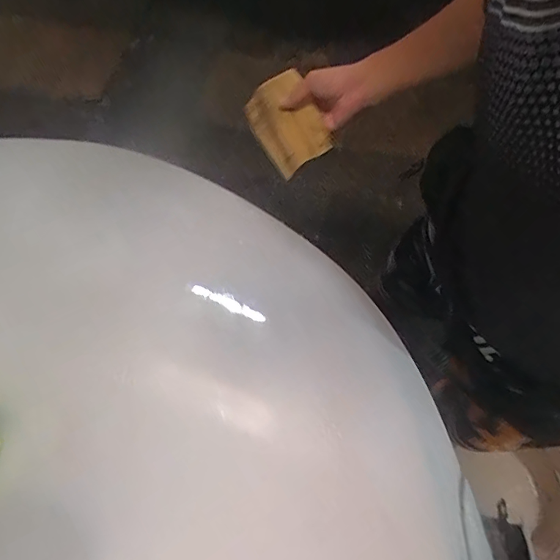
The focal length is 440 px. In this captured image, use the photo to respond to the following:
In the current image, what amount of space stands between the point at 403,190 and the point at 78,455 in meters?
1.347

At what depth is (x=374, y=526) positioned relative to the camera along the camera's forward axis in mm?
515

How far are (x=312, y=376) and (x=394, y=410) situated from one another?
11.6 cm

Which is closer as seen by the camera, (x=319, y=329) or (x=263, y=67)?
(x=319, y=329)

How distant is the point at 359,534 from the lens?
513mm

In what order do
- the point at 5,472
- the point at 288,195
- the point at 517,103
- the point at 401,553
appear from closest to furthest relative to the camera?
the point at 517,103
the point at 5,472
the point at 401,553
the point at 288,195

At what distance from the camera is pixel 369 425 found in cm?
57.9

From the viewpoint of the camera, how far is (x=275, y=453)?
0.568 m

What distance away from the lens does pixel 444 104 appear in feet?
4.966

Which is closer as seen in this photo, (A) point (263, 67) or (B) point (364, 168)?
(B) point (364, 168)

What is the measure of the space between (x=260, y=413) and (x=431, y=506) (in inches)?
9.05

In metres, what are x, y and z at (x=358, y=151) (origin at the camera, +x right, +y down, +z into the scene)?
(0.269, -0.438, 1.507)

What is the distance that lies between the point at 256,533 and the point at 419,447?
0.731 ft

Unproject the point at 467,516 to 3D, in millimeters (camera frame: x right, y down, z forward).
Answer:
(208, 262, 488)

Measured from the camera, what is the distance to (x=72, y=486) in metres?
0.467

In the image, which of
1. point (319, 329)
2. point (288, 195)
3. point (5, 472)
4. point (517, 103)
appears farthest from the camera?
point (288, 195)

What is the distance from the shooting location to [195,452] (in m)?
0.542

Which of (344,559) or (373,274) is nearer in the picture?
(344,559)

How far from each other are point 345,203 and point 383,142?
241mm

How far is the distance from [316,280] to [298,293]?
0.033 metres

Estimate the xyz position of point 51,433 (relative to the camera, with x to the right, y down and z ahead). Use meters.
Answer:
(-0.241, 0.161, 0.464)

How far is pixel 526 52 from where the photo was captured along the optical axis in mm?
263

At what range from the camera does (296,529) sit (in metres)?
0.522
